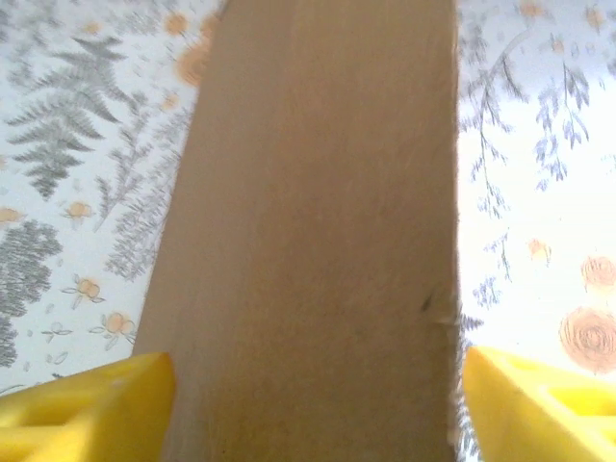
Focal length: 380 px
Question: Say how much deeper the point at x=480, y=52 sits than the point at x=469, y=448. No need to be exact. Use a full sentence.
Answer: The point at x=480, y=52 is farther from the camera than the point at x=469, y=448 by 3in.

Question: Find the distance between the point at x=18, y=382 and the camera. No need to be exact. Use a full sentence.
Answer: Seen from the camera, the point at x=18, y=382 lies at a depth of 10in.

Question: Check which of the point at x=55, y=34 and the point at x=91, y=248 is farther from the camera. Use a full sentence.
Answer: Between the point at x=91, y=248 and the point at x=55, y=34, the one that lies farther from the camera is the point at x=55, y=34.

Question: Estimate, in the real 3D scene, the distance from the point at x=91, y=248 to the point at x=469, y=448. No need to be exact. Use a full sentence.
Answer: The segment joining the point at x=91, y=248 and the point at x=469, y=448 has a length of 11in.

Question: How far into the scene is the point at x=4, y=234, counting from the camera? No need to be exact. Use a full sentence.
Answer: The camera sees the point at x=4, y=234 at a depth of 11in.

